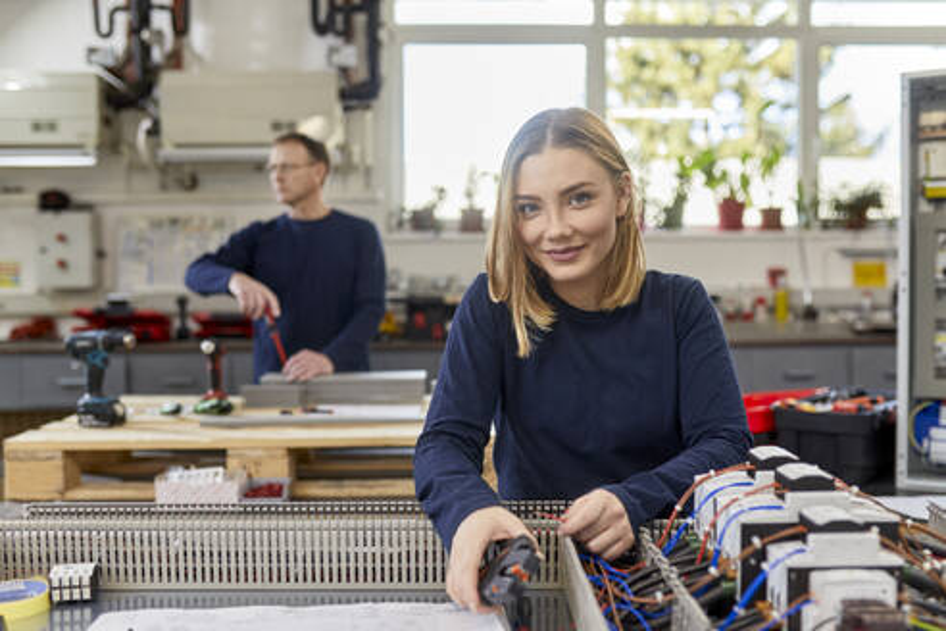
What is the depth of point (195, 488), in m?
1.914
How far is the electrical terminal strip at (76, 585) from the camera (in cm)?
98.7
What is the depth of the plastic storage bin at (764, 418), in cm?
223.8
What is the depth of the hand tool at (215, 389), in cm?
240.4
